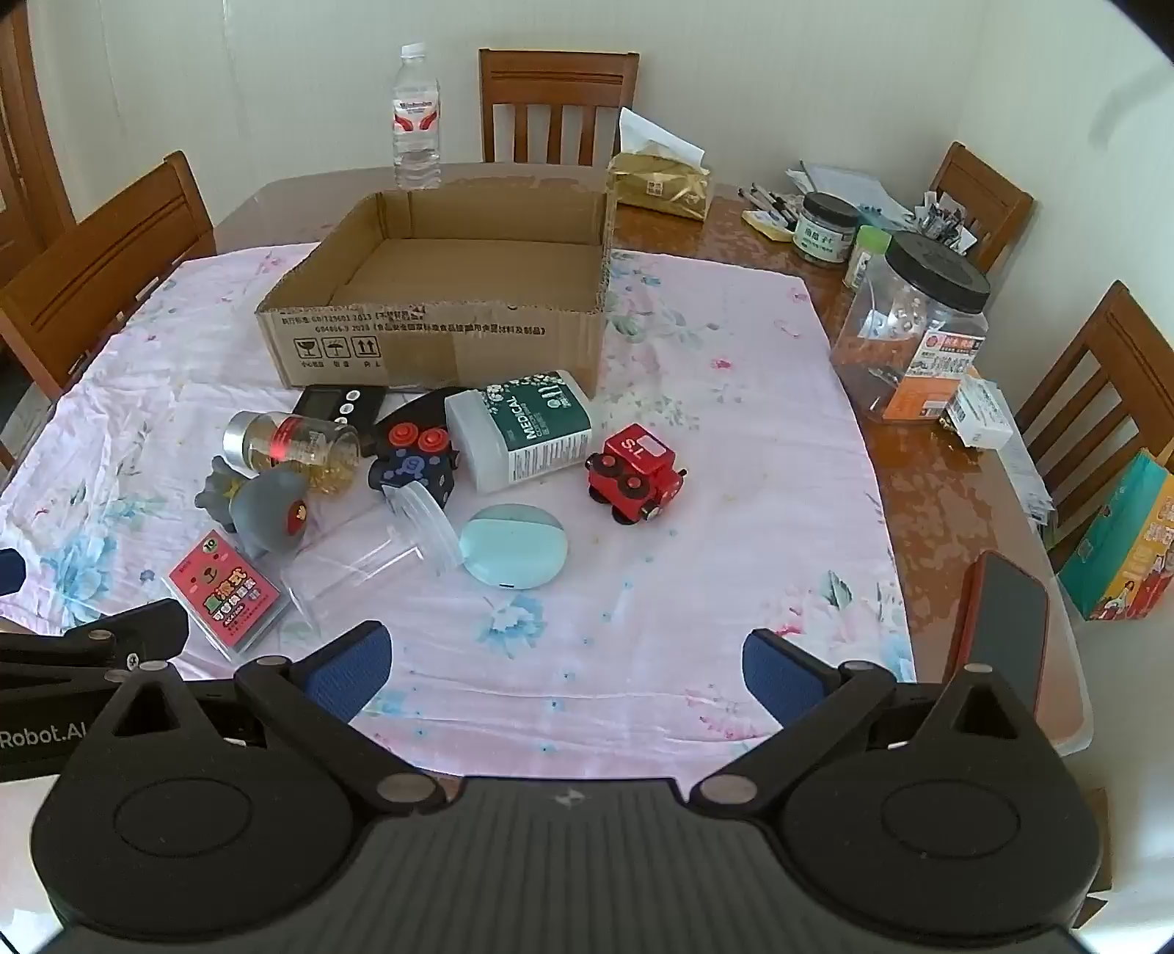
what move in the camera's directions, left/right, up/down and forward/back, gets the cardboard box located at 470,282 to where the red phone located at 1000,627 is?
Right by 38 centimeters; down by 29 centimeters; back by 19 centimeters
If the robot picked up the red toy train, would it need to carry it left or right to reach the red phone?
Right
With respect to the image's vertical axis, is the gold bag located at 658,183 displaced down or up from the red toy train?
Up
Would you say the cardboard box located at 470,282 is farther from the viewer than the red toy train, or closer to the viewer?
Farther
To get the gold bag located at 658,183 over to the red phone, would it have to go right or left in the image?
Right
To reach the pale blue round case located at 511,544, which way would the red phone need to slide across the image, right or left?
Left
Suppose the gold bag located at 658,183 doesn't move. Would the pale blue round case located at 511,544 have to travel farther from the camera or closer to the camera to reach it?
Farther
